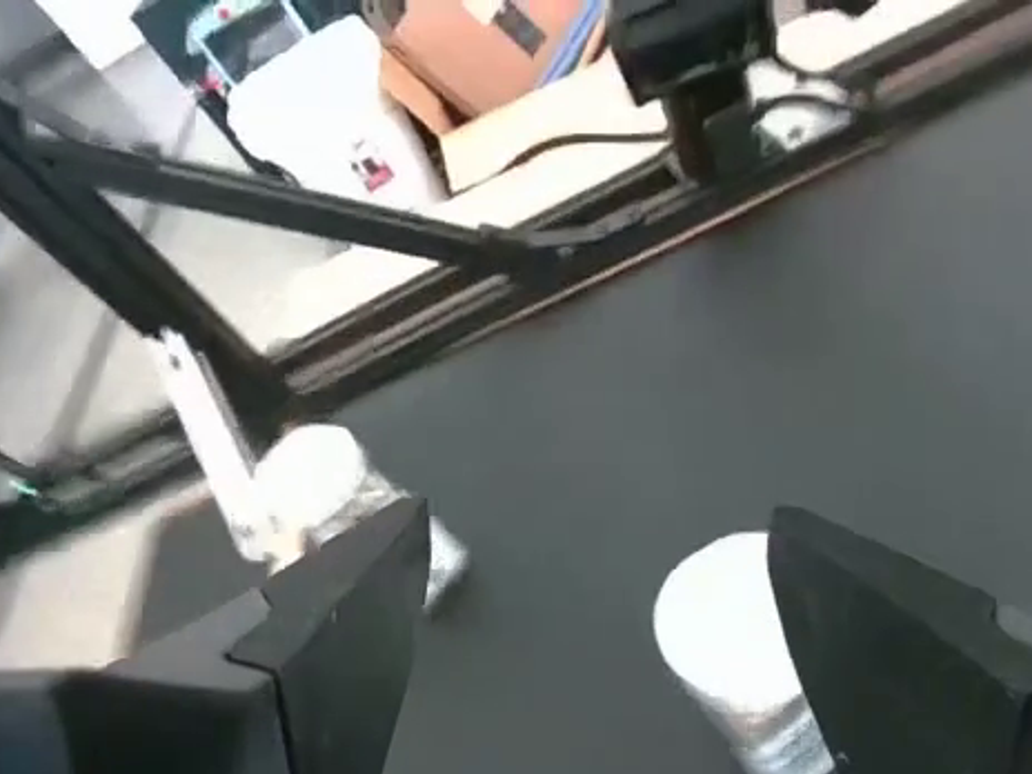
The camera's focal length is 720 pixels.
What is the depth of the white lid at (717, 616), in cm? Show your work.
True size: about 4.5 cm
Edge pixels: (703, 550), (738, 711)
Size in pixels = sqrt((738 - 703)^2 + (711 - 550)^2) = 165 px
Distance = focal length * true size / size in pixels = 720 * 4.5 / 165 = 19.6 cm
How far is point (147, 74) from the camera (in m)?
3.776
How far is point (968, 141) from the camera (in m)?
0.417
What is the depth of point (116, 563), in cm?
187.7
